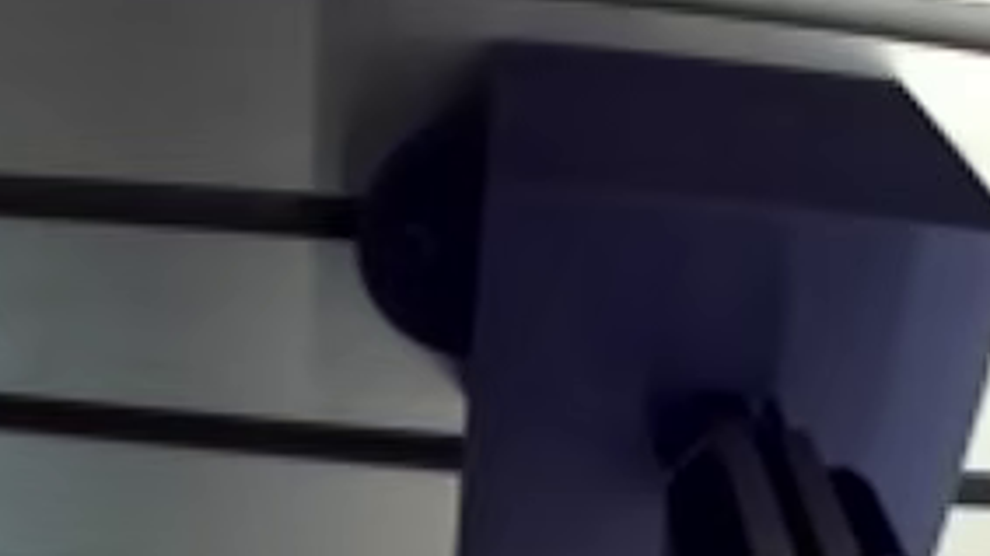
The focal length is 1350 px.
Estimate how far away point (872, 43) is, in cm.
23.3
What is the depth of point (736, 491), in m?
0.158
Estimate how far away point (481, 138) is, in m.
0.235
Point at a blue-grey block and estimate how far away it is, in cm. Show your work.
Pixel: (750, 236)
Endpoints: (474, 335), (988, 358)
Size in the image = sqrt((988 - 474)^2 + (358 - 335)^2) = 515 px
Physical size ≈ 7.3 cm
Distance from the camera = focal length * physical size / size in the image = 1350 * 7.3 / 515 = 19.1 cm
